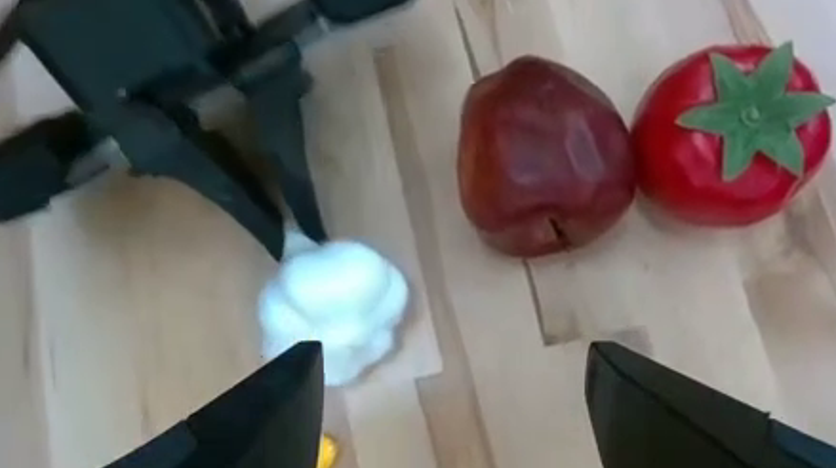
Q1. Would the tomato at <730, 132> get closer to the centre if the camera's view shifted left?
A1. No

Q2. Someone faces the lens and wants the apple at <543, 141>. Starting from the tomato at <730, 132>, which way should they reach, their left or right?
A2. Right

